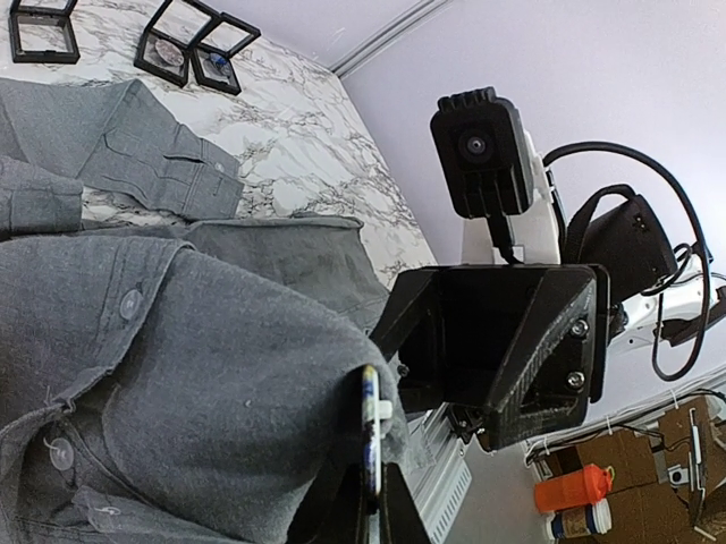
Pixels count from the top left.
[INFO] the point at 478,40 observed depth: 71 centimeters
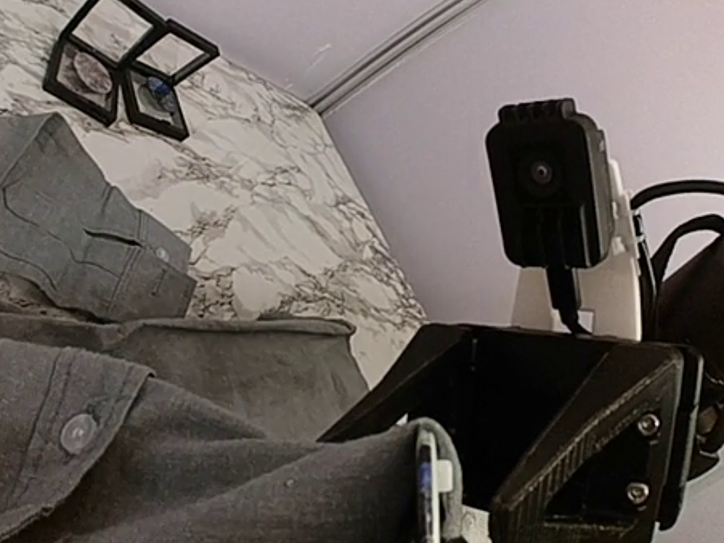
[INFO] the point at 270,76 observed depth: 82 centimeters
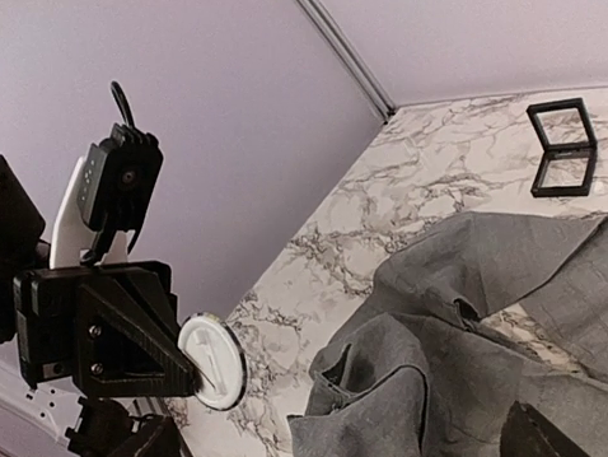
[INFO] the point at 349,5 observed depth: 75 centimeters
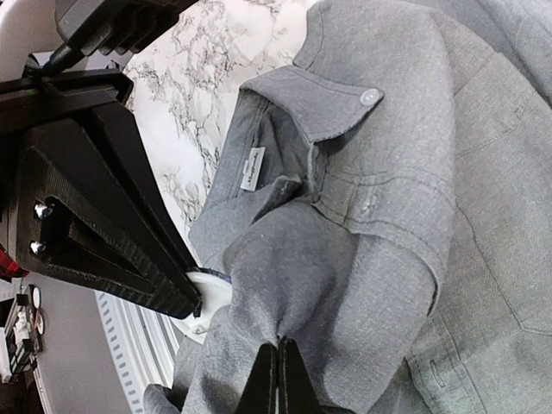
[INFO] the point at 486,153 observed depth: 13 centimeters
